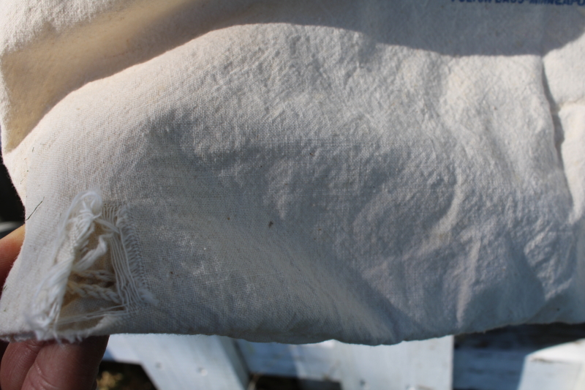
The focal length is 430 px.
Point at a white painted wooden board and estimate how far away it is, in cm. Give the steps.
Location: (357, 363)
Endpoints: (243, 357), (451, 367)
Apparent size = sqrt((451 - 243)^2 + (367 - 357)^2) = 208 px
Actual size ≈ 13.0 cm
Distance = focal length * actual size / apparent size = 430 * 13.0 / 208 = 26.9 cm
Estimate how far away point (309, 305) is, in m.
0.15
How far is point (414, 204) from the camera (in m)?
0.17
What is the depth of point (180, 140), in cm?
14.7
